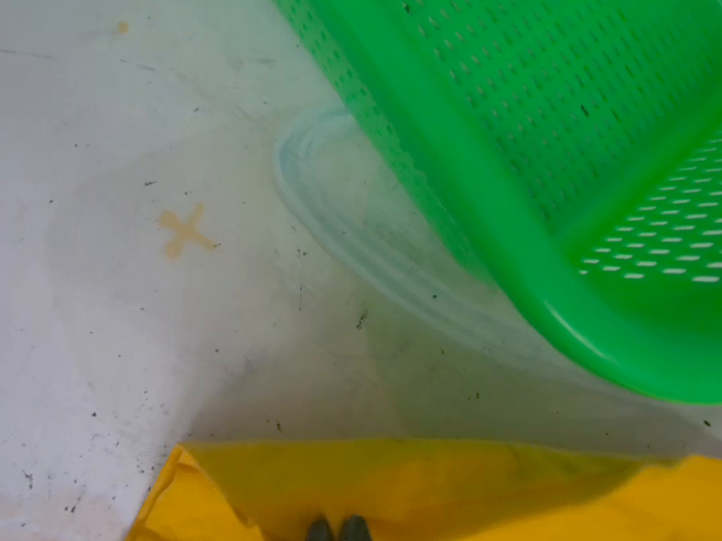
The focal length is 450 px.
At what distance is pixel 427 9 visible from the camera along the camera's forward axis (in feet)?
0.69

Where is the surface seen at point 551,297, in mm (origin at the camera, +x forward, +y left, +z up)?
(103, -42, -6)

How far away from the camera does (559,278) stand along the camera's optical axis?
10.3cm

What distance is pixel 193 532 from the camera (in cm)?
16.3

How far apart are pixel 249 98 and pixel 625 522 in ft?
0.78

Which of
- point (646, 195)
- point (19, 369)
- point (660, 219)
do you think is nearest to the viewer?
point (19, 369)

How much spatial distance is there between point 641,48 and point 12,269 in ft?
0.97

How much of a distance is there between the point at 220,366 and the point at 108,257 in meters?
0.06

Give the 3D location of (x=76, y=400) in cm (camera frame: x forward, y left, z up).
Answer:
(16.1, 10.6, -4.5)

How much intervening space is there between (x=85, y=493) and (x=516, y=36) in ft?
0.84

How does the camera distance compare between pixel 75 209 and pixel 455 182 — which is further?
pixel 75 209

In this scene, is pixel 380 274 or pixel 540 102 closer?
pixel 380 274

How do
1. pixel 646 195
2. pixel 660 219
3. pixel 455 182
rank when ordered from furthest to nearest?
1. pixel 646 195
2. pixel 660 219
3. pixel 455 182

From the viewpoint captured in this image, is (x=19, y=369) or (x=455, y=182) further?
(x=19, y=369)

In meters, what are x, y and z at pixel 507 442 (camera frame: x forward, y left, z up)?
(0.198, -0.063, -0.070)

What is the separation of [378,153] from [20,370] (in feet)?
0.52

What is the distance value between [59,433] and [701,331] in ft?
0.67

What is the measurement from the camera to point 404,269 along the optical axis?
197 mm

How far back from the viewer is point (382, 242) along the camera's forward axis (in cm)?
19.6

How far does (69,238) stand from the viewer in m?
0.17

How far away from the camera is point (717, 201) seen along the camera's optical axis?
0.18 metres

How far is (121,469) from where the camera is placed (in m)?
0.16

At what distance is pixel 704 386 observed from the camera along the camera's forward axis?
0.11m
